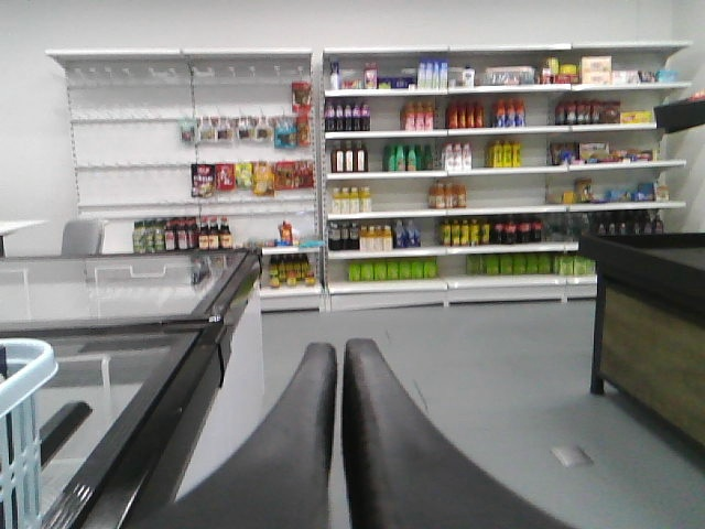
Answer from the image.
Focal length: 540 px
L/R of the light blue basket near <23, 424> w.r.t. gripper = Left
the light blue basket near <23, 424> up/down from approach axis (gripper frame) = Down 20.8cm
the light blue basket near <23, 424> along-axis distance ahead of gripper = 23.4cm
